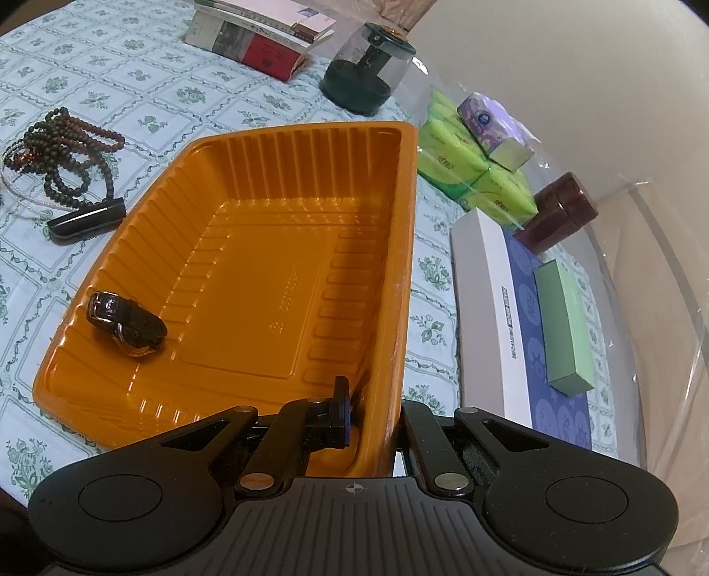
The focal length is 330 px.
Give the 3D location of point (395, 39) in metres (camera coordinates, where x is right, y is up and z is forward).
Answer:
(0.066, 0.425, 0.397)

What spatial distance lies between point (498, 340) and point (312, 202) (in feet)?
0.759

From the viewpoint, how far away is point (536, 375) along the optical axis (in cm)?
34.7

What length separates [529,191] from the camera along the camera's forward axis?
532 mm

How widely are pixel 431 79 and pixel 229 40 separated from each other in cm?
73.8

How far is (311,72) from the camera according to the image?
503 millimetres

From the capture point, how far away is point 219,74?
37.0cm

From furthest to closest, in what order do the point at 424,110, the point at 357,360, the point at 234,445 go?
the point at 424,110 > the point at 357,360 > the point at 234,445

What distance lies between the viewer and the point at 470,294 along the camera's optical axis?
0.382 metres

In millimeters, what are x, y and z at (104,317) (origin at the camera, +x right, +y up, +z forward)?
(-139, -6, 147)

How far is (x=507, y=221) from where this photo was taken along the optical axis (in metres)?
0.527

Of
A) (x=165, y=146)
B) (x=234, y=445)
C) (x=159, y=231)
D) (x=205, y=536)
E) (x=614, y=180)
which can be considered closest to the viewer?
(x=205, y=536)

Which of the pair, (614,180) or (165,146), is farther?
(614,180)

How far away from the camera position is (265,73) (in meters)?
0.437

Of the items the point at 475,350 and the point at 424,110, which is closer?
the point at 475,350

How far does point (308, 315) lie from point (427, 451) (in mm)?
152

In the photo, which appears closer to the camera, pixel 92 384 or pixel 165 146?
pixel 92 384

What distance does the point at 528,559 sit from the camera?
34 millimetres

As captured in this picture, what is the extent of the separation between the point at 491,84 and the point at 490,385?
1256 millimetres

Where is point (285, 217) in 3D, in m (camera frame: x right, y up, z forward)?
(-0.057, 0.074, 0.265)

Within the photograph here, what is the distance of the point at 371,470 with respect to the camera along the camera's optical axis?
9.0 cm

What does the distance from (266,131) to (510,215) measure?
439 mm

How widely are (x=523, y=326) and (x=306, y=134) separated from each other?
324 millimetres
